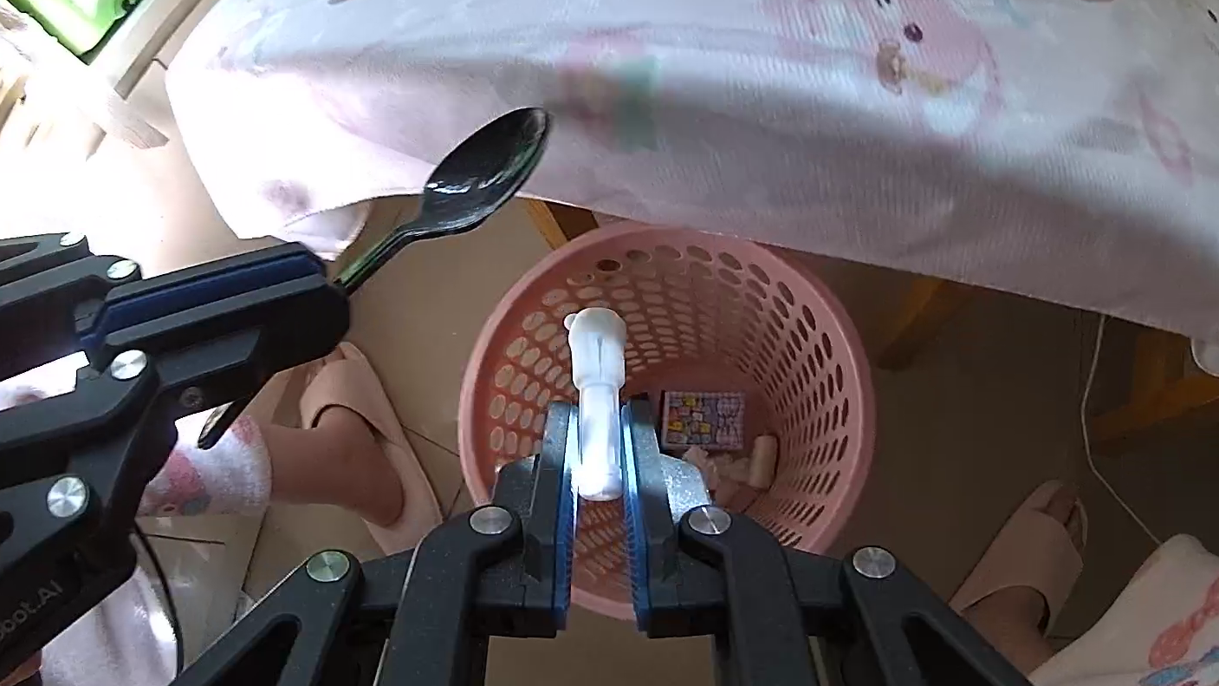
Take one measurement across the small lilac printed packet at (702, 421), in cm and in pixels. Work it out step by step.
Physical size ≈ 5.4 cm
Edges: (702, 391), (702, 450)
Apparent size = 450 − 391 = 59 px
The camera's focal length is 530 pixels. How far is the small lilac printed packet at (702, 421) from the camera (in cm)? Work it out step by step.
Depth = focal length × physical size ÷ apparent size = 530 × 5.4 ÷ 59 = 48.5 cm
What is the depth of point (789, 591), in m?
0.062
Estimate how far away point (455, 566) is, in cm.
6.8
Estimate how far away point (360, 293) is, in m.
0.656
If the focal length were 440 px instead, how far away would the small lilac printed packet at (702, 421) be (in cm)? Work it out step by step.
Depth = focal length × physical size ÷ apparent size = 440 × 5.4 ÷ 59 = 40.3 cm
